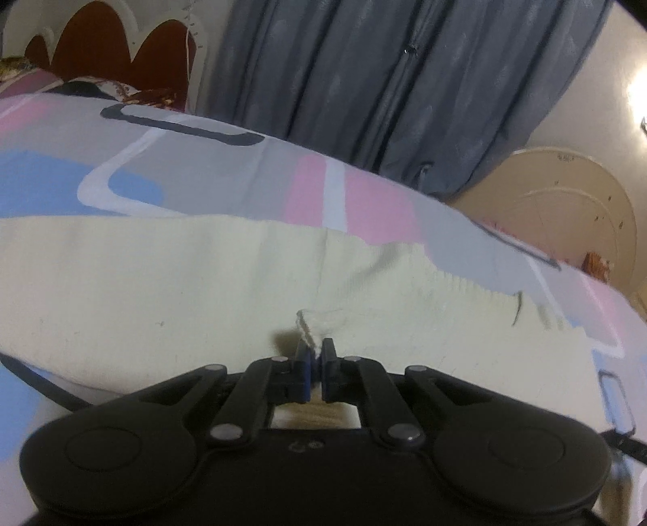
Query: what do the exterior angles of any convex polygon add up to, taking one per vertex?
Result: They add up to 360 degrees.
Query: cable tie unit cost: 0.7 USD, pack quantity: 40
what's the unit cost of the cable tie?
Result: 0.7 USD
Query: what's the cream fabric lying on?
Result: a patterned bedsheet
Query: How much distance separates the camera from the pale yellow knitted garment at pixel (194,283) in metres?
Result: That's 0.177 m.
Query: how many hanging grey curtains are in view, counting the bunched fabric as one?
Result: There is one grey curtain.
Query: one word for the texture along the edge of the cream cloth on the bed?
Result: Ribbed
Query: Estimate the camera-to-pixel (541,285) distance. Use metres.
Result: Maybe 0.346 m.
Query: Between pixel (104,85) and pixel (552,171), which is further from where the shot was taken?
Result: That would be pixel (552,171).
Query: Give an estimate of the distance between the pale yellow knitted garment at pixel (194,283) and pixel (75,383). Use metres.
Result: About 0.097 m, straight-line.
